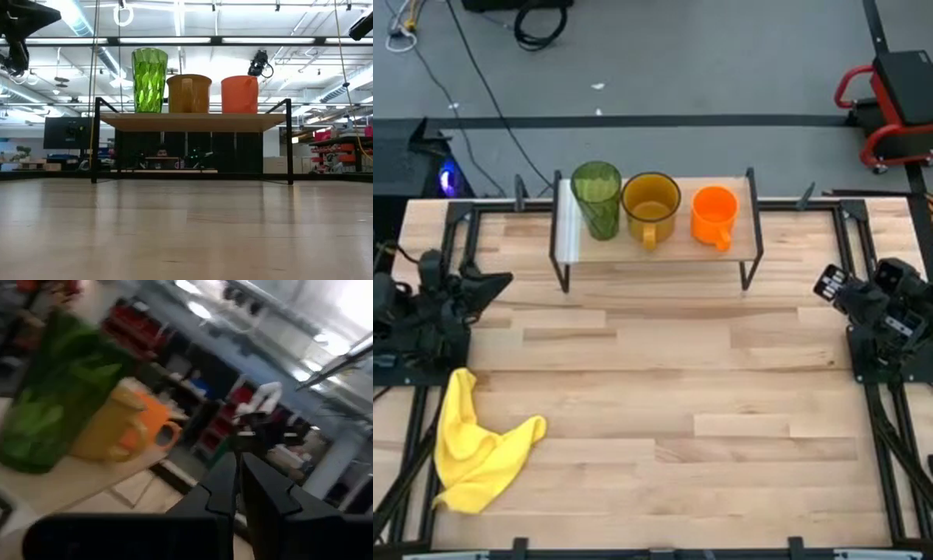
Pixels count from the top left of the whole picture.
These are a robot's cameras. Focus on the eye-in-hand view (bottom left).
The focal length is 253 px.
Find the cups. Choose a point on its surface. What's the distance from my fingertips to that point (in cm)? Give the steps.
Where the fingertips would meet: pixel (240, 466), depth: about 11.0 cm
Cups: pixel (51, 405), depth: about 23.9 cm
Forward = object depth - fingertip depth = 23.9 - 11.0 = 12.9 cm
Right of the fingertips: about -16.8 cm
Down from the fingertips: about -3.6 cm
Total distance = sqrt(forward^2 + right^2 + down^2) = sqrt(12.9^2 + (-16.8)^2 + (-3.6)^2) = 21.5 cm
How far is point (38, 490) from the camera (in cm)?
24.1
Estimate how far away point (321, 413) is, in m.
4.960
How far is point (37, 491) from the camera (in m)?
0.239
